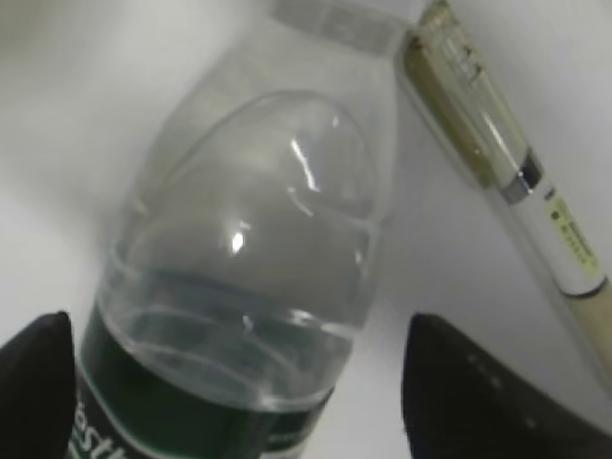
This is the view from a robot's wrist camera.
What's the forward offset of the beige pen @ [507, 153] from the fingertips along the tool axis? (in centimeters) About 4.5 cm along the axis.
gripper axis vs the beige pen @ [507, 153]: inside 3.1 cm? nope
